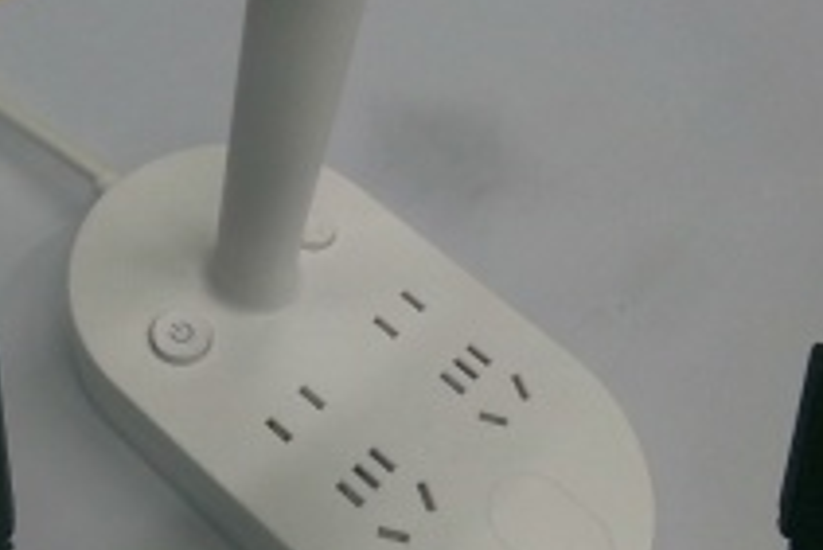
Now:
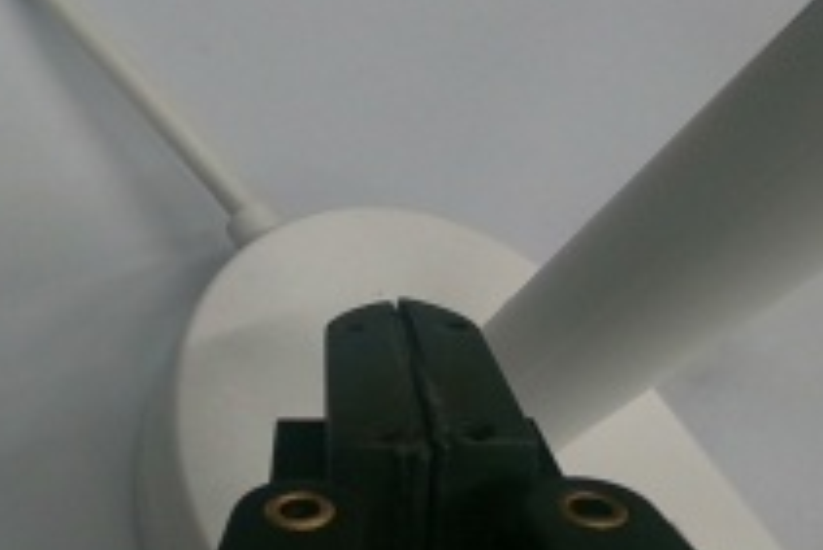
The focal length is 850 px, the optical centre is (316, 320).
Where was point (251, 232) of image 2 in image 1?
[103, 191]
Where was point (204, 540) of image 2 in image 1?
[101, 372]
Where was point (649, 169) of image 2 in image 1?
[233, 109]
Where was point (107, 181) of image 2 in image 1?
[16, 185]
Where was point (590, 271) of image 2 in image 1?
[233, 168]
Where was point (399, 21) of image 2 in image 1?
out of view
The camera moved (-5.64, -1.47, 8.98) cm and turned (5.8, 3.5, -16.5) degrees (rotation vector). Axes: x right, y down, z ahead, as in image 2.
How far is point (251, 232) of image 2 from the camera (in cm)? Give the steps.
Match in image 1: (103, 191)
Lens distortion: small
With the camera's turn undone = (103, 191) rotated by (-5.8, -3.5, 16.5) degrees = (84, 213)
Disparity in x = 84 - 251 = -167 px
Pixels from centre = 84 - 316 = -232 px
Depth = (focal length * move right - pixels from centre * move ahead) / disparity = (850 * (-5.64) - (-232) * 8.98) / (-167) = (-4794 - (-2083.36)) / (-167) = -2710.64 / (-167) = 16.2 cm
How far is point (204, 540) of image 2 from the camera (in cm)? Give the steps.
Match in image 1: (101, 372)
Lens distortion: small
With the camera's turn undone = (101, 372) rotated by (-5.8, -3.5, 16.5) degrees = (25, 387)
Disparity in x = 25 - 204 = -179 px
Pixels from centre = 25 - 316 = -291 px
Depth = (focal length * move right - pixels from centre * move ahead) / disparity = (850 * (-5.64) - (-291) * 8.98) / (-179) = (-4794 - (-2613.18)) / (-179) = -2180.82 / (-179) = 12.2 cm
